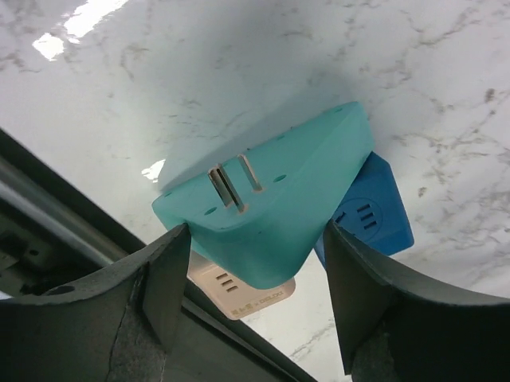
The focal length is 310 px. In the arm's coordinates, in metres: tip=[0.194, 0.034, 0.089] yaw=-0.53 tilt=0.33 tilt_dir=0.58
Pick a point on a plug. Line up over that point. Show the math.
Plug: at (233, 296)
Going straight down, the gripper lands at: (256, 231)
Offset right in the picture ≈ -0.013 m
Offset up in the picture ≈ -0.075 m
Picture right, in the arm's axes = (cos(yaw), sin(yaw)) = (cos(-0.53), sin(-0.53)) = (0.863, -0.506)
Picture up, in the arm's axes = (-sin(yaw), cos(yaw)) = (0.506, 0.863)
Move = offset right × picture right + offset up × picture up = -0.013 × (0.863, -0.506) + (-0.075) × (0.506, 0.863) = (-0.049, -0.058) m
Goal = tip + move = (0.194, 0.034) + (-0.049, -0.058) = (0.145, -0.024) m
Length of the move = √((-0.049)² + (-0.058)²) = 0.076 m
Lined up before moving (within 0.02 m)? 0.076 ≥ 0.02, so no
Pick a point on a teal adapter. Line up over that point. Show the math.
Teal adapter: at (257, 212)
Going straight down, the gripper lands at: (256, 231)
Offset right in the picture ≈ -0.002 m
Offset up in the picture ≈ 0.027 m
Picture right, in the arm's axes = (cos(yaw), sin(yaw)) = (cos(-0.53), sin(-0.53)) = (0.863, -0.506)
Picture up, in the arm's axes = (-sin(yaw), cos(yaw)) = (0.506, 0.863)
Move = offset right × picture right + offset up × picture up = -0.002 × (0.863, -0.506) + 0.027 × (0.506, 0.863) = (0.012, 0.024) m
Goal = tip + move = (0.194, 0.034) + (0.012, 0.024) = (0.206, 0.058) m
Length of the move = √(0.012² + 0.024²) = 0.027 m
Lined up before moving (within 0.02 m)? 0.027 ≥ 0.02, so no
